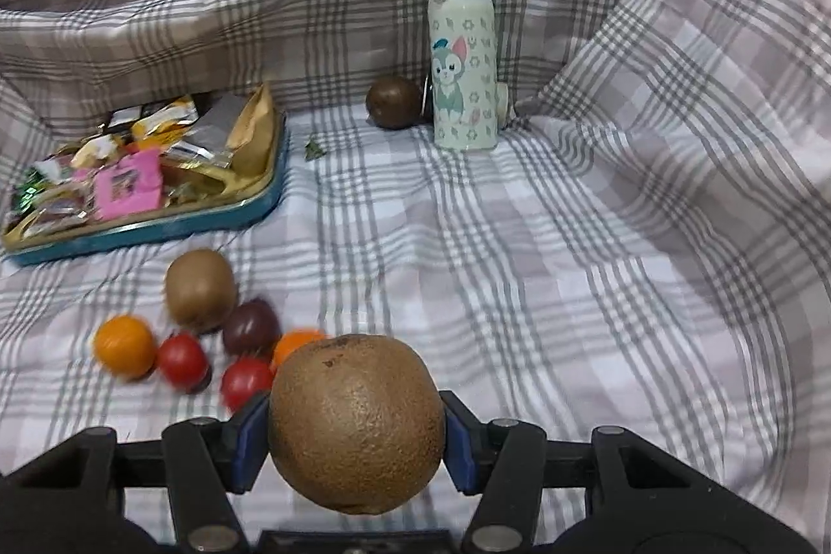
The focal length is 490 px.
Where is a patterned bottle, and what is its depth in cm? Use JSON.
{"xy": [461, 17], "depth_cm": 38.4}
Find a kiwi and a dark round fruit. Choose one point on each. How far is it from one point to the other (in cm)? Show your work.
Kiwi: at (357, 422), depth ≈ 10.6 cm
Dark round fruit: at (393, 98), depth ≈ 48.1 cm
Offset across the image ≈ 22.9 cm
Depth offset = 48.1 − 10.6 = 37.5 cm
Total distance = √(offset across the image² + depth offset²) = √(22.9² + 37.5²) = 43.9 cm
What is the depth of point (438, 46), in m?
0.410
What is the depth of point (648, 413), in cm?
24.4
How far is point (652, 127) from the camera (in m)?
0.339
